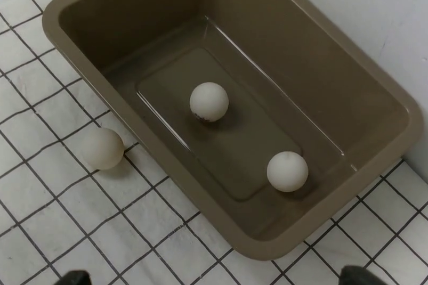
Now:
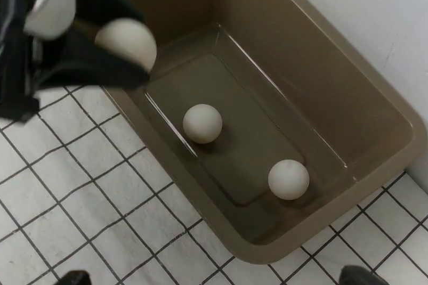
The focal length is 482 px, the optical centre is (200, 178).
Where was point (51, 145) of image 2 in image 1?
[47, 140]
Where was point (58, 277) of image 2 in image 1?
[57, 274]
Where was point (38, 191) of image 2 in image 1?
[34, 187]
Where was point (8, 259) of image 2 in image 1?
[7, 255]
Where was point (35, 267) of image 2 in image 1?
[33, 262]
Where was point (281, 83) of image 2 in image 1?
[277, 74]
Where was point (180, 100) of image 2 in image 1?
[172, 96]
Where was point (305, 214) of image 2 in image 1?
[303, 205]
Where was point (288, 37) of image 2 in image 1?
[283, 26]
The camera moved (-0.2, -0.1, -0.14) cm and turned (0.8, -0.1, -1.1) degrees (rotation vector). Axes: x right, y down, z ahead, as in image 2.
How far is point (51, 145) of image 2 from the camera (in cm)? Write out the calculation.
In image 1: (47, 140)
Lens distortion: small
Without the rotation = (47, 140) rotated by (-0.8, 0.1, 1.1) degrees = (49, 144)
Parallax in x = 49 − 51 = -2 px, too small to triangulate
Estimated depth ≈ 47.8 cm
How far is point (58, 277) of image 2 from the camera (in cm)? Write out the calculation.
In image 1: (57, 274)
Lens distortion: small
Without the rotation = (57, 274) rotated by (-0.8, 0.1, 1.1) degrees = (56, 278)
Parallax in x = 56 − 58 = -2 px, too small to triangulate
Estimated depth ≈ 42.5 cm
